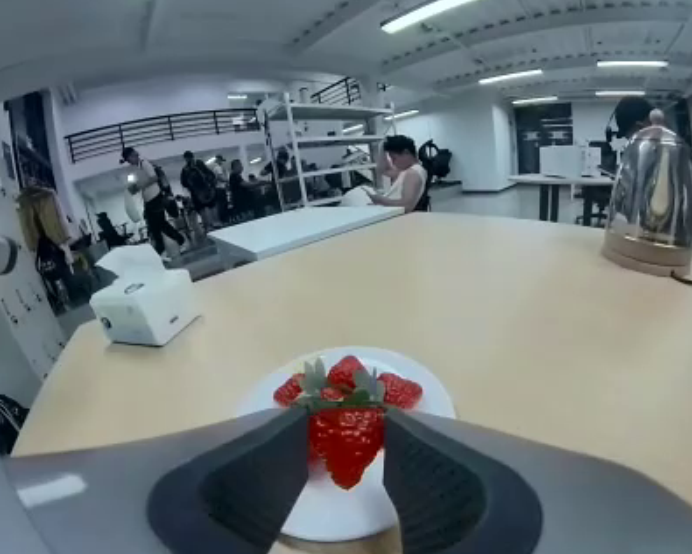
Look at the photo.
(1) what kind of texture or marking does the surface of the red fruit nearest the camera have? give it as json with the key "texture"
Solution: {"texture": "dotted with small seeds"}
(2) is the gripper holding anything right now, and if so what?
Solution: yes, it's got a red strawberry between its jaws.
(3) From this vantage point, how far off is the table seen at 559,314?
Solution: 22.9 cm
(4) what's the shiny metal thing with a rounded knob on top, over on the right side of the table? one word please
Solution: kettle
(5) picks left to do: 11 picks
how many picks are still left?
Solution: 11 picks left
